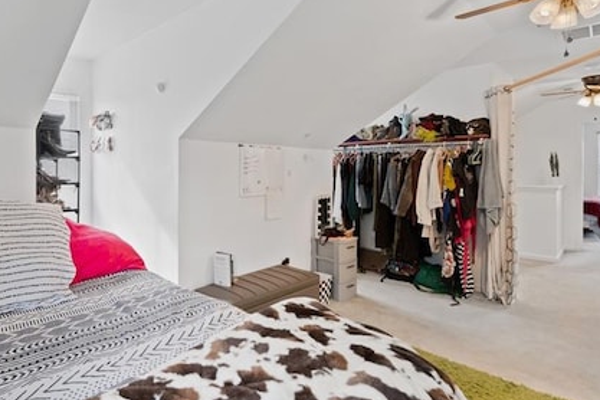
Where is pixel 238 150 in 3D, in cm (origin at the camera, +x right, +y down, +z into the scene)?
(-53, -42, 316)

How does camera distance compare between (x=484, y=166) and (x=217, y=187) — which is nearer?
(x=217, y=187)

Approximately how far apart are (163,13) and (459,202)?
3.26 metres

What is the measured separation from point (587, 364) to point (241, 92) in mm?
2851

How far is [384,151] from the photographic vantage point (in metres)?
4.78

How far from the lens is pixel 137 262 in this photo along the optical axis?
6.24 ft

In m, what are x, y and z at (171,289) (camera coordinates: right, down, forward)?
(-0.55, 0.38, 1.63)

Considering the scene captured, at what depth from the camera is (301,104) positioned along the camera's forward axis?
316 centimetres

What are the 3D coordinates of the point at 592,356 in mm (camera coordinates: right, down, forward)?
(1899, 1015, 3078)

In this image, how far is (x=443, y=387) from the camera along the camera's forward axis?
3.92ft

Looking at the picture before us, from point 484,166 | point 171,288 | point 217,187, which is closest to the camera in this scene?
point 171,288

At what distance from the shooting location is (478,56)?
13.6ft

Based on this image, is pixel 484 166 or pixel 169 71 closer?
pixel 169 71

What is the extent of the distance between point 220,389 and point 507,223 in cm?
380

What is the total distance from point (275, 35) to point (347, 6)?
1.55ft

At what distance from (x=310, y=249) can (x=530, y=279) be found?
264cm

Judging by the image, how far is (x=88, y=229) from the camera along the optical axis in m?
1.91

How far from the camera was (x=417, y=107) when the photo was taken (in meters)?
5.01

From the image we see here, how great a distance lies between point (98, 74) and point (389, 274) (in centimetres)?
384

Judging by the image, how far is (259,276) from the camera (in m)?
3.19

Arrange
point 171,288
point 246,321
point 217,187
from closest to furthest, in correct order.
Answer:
point 246,321, point 171,288, point 217,187

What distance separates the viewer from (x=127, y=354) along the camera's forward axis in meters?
1.11

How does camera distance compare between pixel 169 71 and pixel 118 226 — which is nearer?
pixel 169 71
